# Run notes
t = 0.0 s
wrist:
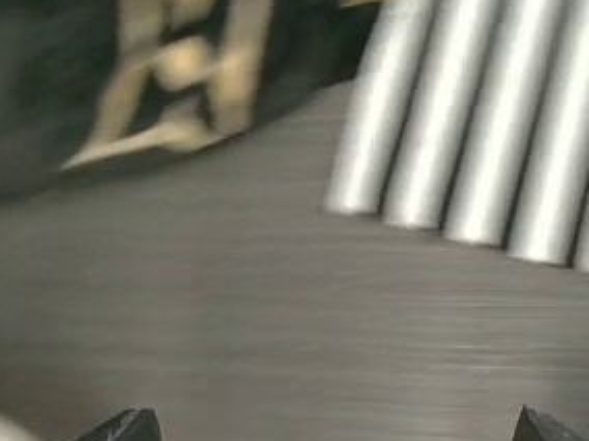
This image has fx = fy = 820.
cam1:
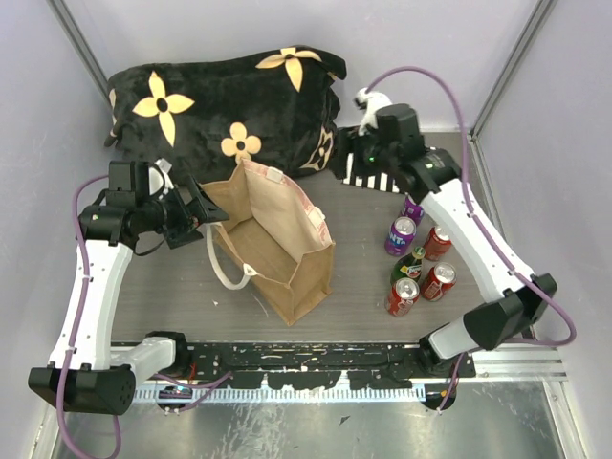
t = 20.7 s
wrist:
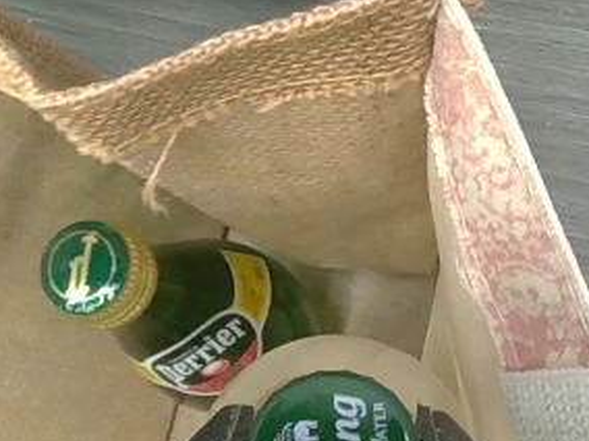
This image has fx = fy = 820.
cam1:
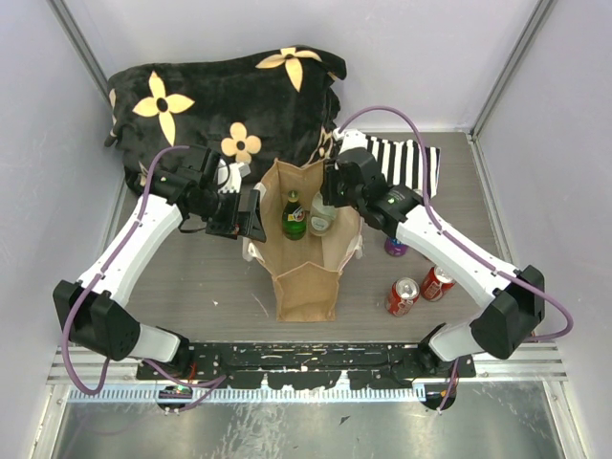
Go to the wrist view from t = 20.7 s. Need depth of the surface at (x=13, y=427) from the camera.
It's about 299 mm away.
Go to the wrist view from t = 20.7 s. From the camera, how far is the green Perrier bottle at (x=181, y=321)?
Around 248 mm.
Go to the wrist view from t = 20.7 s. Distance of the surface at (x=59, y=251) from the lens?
About 214 mm from the camera.
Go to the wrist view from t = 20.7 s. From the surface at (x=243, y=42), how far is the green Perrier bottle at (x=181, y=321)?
Straight line: 123 mm.
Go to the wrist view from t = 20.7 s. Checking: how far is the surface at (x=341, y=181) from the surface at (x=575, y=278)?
approx 88 mm
